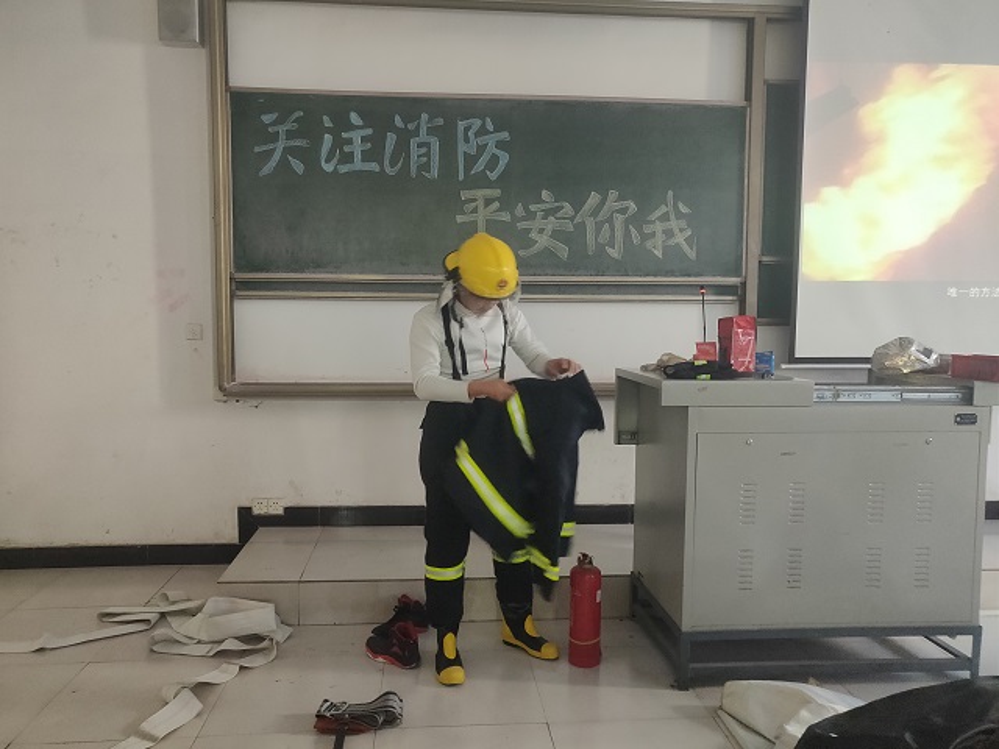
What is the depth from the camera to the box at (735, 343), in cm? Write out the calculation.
Opposite edges: (739, 314), (739, 372)
Actual size parallel to the image plane ≈ 25.0 cm
Size in pixels = 372 - 314 = 58 px
Focal length ≈ 720 px
Distance from the camera = focal length * actual size / size in pixels = 720 * 25.0 / 58 = 310.3 cm
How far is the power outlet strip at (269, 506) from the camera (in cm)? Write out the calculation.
Opposite edges: (250, 507), (284, 507)
Actual size parallel to the image plane ≈ 19.1 cm
Size in pixels = 284 - 250 = 34 px
Distance from the camera = focal length * actual size / size in pixels = 720 * 19.1 / 34 = 404.5 cm
